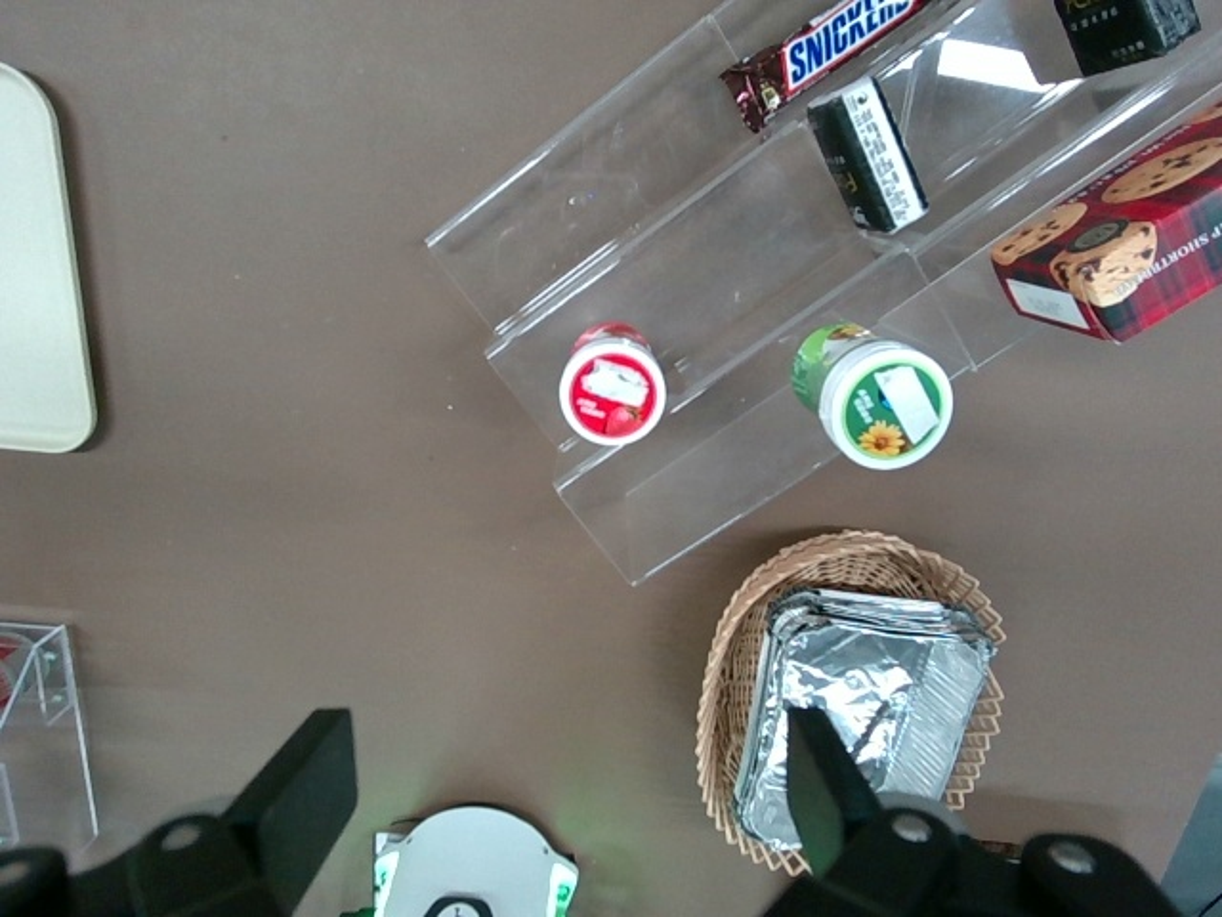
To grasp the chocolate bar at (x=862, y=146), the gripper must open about thirty-eight millimetres.
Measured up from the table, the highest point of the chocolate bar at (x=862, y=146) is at one hundred forty-four millimetres.
